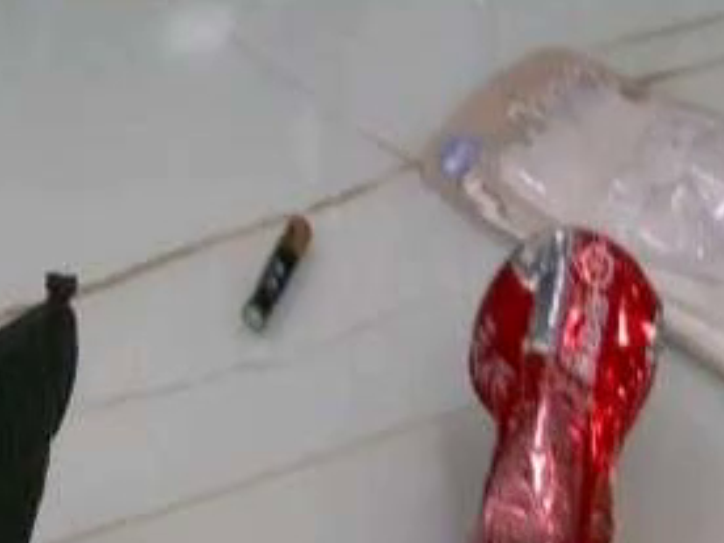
<question>What is the depth value of pixel (x=72, y=449)? Report lengths in centimeters.</question>
<answer>28.6</answer>
<question>distance from camera to pixel (x=11, y=169)? Report lengths in centimeters.</question>
<answer>38.7</answer>
<question>Pixel (x=570, y=525) from pixel (x=11, y=169), distance? Report lengths in centimeters.</question>
<answer>29.0</answer>
<question>What's the range from the camera to pixel (x=266, y=174)? Report lengths in centimeters.</question>
<answer>37.0</answer>
<question>how far away is pixel (x=570, y=525) from the camera in this shot
Report lengths in centimeters.</question>
<answer>20.5</answer>
<question>Give me the range from the camera to pixel (x=313, y=226). Report lengths in centimeters.</question>
<answer>34.6</answer>
